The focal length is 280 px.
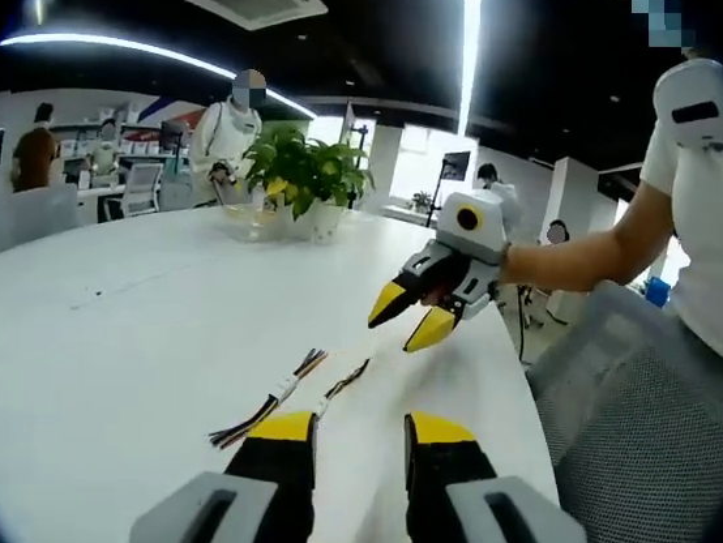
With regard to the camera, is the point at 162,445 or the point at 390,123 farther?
the point at 390,123

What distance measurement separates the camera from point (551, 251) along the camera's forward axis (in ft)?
1.07

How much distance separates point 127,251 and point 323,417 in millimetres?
563

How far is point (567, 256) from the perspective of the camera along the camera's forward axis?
0.31m

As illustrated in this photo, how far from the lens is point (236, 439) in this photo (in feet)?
0.51

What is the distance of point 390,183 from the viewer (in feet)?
16.92

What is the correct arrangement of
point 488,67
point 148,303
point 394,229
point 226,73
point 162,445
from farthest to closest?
1. point 226,73
2. point 488,67
3. point 394,229
4. point 148,303
5. point 162,445

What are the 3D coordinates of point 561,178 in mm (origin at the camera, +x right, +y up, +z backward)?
(3670, 1776, -3884)

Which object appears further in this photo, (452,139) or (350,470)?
(452,139)

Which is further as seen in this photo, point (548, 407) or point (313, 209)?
point (313, 209)

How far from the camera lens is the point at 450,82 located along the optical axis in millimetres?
3132

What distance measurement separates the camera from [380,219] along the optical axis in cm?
160.7

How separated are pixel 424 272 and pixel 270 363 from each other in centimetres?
17.6

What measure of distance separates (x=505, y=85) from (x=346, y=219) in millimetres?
3202

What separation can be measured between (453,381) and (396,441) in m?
0.12

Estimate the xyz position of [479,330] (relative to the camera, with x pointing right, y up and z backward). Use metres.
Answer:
(0.194, -0.096, -0.416)

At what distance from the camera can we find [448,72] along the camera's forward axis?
285.2 cm

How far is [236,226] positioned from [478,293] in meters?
0.78

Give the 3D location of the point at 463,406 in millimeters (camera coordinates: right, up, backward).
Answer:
(102, -133, -236)

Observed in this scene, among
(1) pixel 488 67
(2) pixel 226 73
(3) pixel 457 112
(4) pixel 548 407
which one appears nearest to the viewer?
(4) pixel 548 407

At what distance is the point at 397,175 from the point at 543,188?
299.4 centimetres

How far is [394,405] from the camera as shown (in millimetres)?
228

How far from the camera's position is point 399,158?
5056 mm
